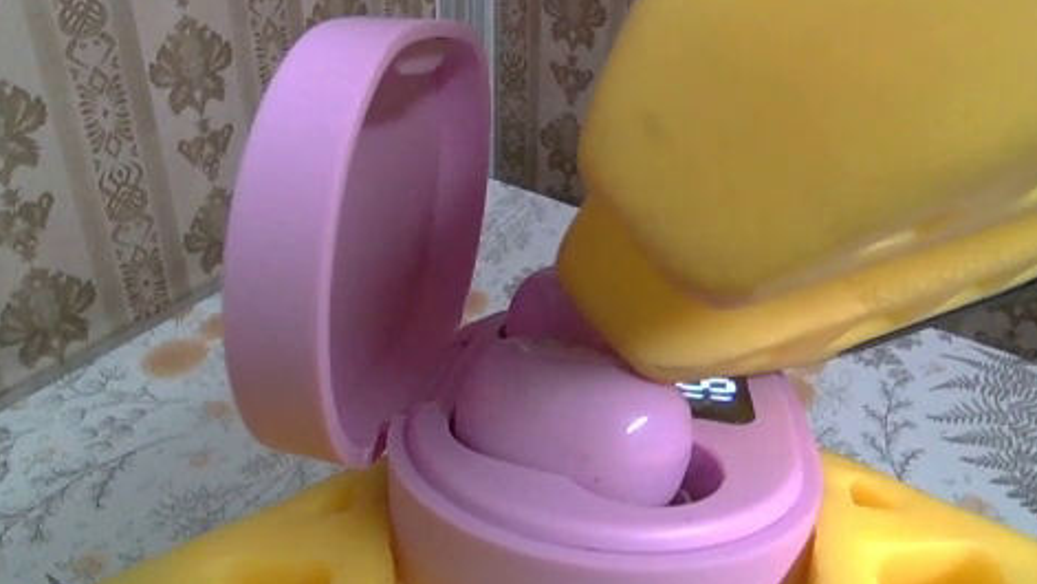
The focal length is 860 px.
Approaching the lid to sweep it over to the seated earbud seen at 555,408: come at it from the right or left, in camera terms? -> left
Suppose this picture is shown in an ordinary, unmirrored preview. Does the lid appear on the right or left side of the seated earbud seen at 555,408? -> left
